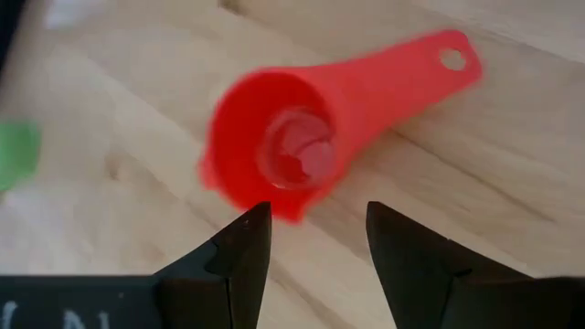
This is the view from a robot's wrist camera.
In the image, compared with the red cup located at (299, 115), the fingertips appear lower.
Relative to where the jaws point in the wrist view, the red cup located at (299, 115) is 2.4 centimeters up.
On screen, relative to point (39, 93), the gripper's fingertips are lower.
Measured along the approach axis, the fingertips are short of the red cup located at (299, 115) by 8.1 centimeters.
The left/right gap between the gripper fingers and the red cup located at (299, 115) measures 0.8 centimeters to the left.
